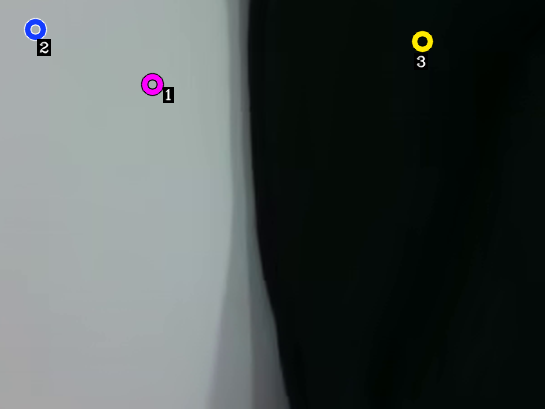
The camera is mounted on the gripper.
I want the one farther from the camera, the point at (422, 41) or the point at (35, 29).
The point at (422, 41).
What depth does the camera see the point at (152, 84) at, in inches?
8.6 inches.
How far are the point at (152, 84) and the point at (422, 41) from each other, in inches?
2.8 inches.
